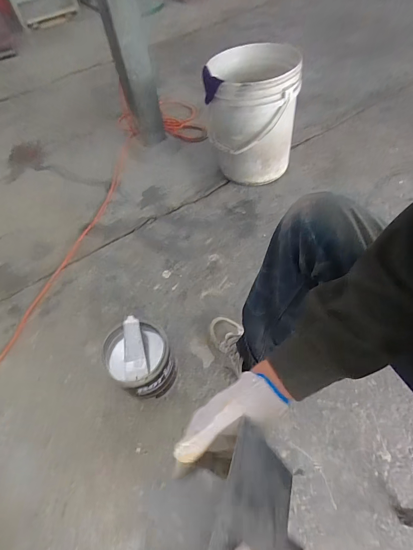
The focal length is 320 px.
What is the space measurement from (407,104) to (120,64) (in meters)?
1.241

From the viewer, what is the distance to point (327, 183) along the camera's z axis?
121.3cm

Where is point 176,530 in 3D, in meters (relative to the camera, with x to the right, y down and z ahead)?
(-0.062, 0.529, 0.673)

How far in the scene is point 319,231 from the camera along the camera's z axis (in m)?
0.478

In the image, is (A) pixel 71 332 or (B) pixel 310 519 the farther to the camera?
(A) pixel 71 332

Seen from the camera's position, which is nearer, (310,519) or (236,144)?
(310,519)

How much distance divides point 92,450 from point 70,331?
0.321 meters

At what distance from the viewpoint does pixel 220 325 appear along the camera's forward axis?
2.771 ft

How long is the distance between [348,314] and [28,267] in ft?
3.495

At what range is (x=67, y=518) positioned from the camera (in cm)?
69.8

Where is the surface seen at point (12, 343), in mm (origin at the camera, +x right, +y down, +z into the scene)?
(-552, 195, 926)

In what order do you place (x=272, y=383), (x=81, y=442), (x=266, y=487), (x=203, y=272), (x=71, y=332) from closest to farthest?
1. (x=266, y=487)
2. (x=272, y=383)
3. (x=81, y=442)
4. (x=71, y=332)
5. (x=203, y=272)

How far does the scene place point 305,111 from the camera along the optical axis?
1435 millimetres

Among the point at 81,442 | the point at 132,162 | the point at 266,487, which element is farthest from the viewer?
the point at 132,162

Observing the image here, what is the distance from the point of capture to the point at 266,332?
638 millimetres

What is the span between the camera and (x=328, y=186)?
3.948ft

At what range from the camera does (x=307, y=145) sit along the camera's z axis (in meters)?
1.325

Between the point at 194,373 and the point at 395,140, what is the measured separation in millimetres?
1219

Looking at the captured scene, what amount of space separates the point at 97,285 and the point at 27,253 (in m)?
0.319

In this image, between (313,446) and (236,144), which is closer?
(313,446)

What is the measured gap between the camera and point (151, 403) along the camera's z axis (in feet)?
2.666

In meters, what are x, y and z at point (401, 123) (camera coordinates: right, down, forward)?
(0.817, -0.632, 1.359)

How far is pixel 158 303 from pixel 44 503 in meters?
0.533
